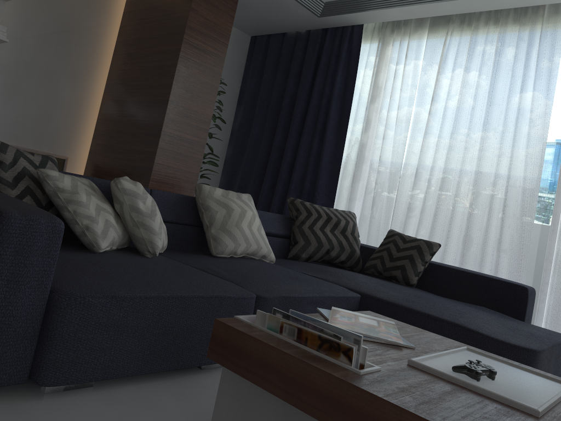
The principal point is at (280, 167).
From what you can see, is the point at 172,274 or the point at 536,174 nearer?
the point at 172,274

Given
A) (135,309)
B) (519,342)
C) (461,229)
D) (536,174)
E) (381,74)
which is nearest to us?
(135,309)

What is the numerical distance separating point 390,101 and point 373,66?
434mm

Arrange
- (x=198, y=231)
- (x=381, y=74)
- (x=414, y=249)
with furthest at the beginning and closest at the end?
1. (x=381, y=74)
2. (x=414, y=249)
3. (x=198, y=231)

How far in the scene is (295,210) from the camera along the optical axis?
3529 millimetres

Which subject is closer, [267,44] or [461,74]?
[461,74]

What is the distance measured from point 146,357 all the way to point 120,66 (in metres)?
3.32

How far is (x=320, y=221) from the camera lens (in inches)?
137

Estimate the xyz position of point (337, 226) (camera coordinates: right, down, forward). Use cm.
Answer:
(41, 43, 350)

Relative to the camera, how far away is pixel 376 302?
8.34 ft

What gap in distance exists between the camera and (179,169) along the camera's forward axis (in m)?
3.90

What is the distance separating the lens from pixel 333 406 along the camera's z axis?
0.99 metres

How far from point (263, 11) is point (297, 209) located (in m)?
2.36

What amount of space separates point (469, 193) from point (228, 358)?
313cm

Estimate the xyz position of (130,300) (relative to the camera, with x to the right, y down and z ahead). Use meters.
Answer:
(-0.47, 0.41, 1.50)

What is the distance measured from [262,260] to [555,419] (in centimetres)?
197

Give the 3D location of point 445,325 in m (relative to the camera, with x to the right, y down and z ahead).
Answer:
(0.78, 0.75, 2.30)

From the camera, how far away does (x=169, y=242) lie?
268 centimetres

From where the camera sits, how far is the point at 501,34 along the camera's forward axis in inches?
153

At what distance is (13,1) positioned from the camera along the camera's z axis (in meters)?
3.93

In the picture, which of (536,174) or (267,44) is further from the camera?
(267,44)

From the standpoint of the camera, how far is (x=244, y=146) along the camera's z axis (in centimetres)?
552

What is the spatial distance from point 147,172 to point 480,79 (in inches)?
109
